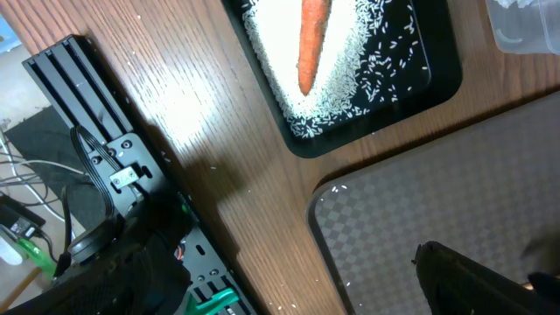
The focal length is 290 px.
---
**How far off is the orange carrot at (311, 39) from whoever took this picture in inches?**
10.8 inches

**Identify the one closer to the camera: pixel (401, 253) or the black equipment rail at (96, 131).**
The black equipment rail at (96, 131)

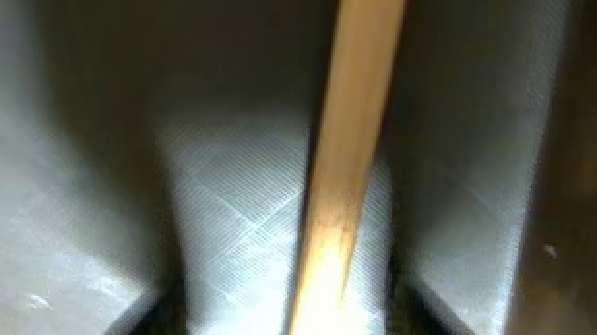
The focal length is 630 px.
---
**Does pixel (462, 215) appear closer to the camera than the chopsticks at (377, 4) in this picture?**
No

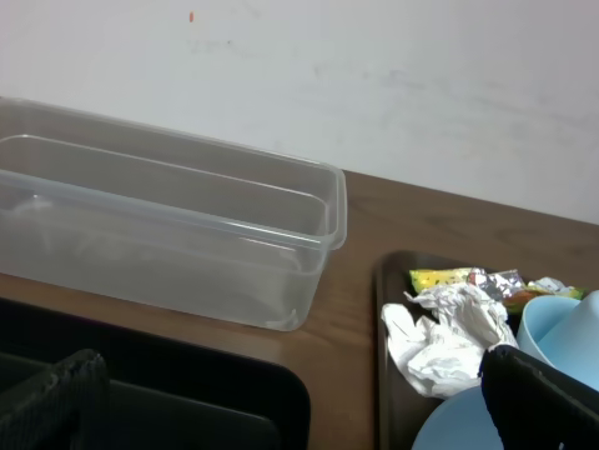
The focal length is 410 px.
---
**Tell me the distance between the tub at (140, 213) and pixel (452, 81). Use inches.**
18.0 inches

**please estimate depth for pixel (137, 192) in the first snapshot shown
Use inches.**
11.9 inches

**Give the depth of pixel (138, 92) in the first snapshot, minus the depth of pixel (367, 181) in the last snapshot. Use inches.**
-11.5 inches

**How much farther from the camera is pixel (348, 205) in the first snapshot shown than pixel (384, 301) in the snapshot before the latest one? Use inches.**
10.2 inches

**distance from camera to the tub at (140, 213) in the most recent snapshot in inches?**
10.3 inches

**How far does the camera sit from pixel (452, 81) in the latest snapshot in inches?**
21.4 inches

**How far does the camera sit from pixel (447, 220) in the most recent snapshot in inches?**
21.3 inches

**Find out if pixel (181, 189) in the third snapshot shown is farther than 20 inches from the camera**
No

